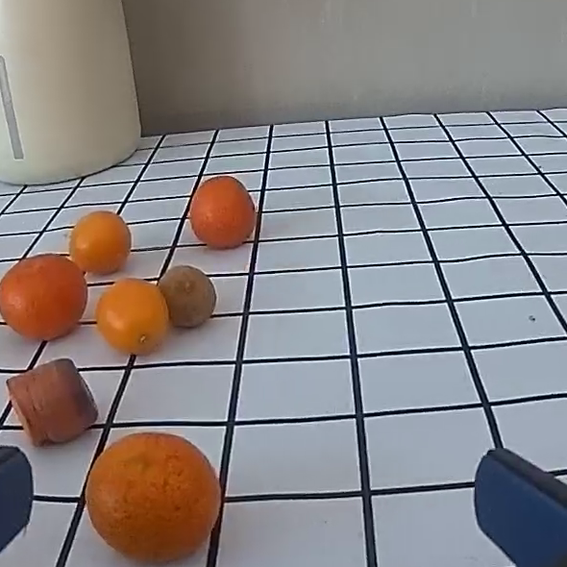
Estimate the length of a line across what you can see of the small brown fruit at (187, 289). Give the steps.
True size ≈ 2.7 cm
Edge pixels: (179, 266), (199, 324)
Size in the image = √((199 - 179)² + (324 - 266)²) = 61 px
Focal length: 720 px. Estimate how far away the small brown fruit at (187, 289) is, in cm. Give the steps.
Distance = focal length × true size / size in the image = 720 × 2.7 / 61 = 31.9 cm
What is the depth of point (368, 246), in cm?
37.4
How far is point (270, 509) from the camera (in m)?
0.216
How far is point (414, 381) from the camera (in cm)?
26.8
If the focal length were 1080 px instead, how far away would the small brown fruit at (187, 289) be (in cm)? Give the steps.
Distance = focal length × true size / size in the image = 1080 × 2.7 / 61 = 47.8 cm
